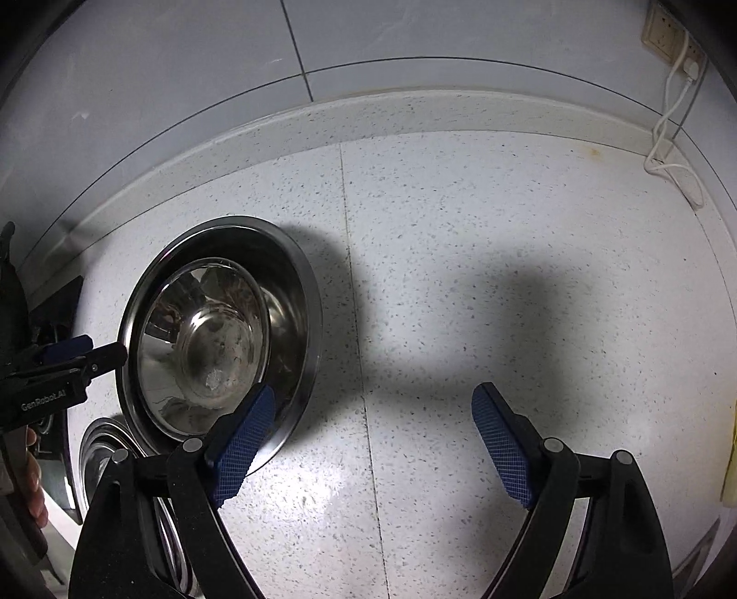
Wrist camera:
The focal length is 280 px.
distance from camera to the point at (x=534, y=173)	226 millimeters.
measured depth of the point at (x=259, y=200)	254 millimeters.
measured depth of the point at (x=552, y=378)	162 millimeters.
the point at (x=462, y=379)–the point at (x=259, y=200) distance	244 millimeters.
